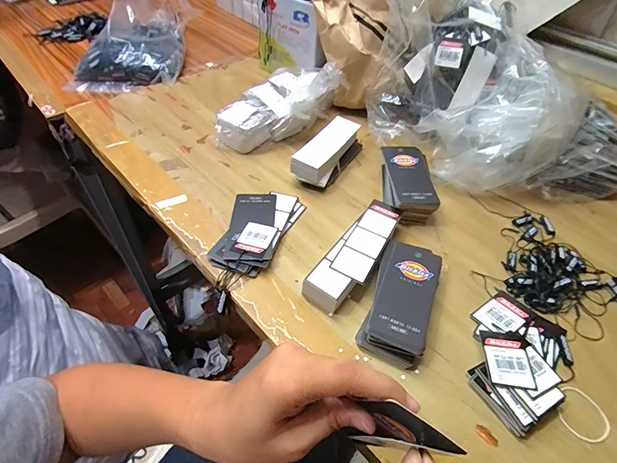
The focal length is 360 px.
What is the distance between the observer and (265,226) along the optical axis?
39.6cm

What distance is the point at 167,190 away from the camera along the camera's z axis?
43.6cm

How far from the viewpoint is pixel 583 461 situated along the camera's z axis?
278 mm

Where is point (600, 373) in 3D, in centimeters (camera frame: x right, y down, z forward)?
(26.7, 13.0, 32.8)

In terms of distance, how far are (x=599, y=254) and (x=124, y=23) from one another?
31.11 inches

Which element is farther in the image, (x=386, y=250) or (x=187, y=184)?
(x=187, y=184)

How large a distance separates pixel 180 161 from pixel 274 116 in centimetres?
14.1

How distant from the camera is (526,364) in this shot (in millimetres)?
305

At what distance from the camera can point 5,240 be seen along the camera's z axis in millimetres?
1012

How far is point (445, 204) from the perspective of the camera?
1.514 feet

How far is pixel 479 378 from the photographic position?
11.91 inches

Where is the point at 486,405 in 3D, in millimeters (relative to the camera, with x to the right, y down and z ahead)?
(148, 144, 297)

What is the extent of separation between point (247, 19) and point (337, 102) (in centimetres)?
47.4

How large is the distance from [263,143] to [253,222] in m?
0.151

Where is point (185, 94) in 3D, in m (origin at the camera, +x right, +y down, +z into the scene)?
(-0.206, -0.229, 0.595)

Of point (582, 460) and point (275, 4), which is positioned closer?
point (582, 460)

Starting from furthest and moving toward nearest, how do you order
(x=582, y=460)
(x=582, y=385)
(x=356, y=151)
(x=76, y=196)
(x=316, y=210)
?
(x=76, y=196)
(x=356, y=151)
(x=316, y=210)
(x=582, y=385)
(x=582, y=460)

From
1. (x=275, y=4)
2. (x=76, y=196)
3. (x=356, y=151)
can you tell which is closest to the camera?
(x=356, y=151)

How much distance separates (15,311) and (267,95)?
49.2cm

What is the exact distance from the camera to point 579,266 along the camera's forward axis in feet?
1.321

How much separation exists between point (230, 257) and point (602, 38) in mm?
676

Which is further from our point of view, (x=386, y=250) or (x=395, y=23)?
(x=395, y=23)

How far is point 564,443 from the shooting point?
0.286 m
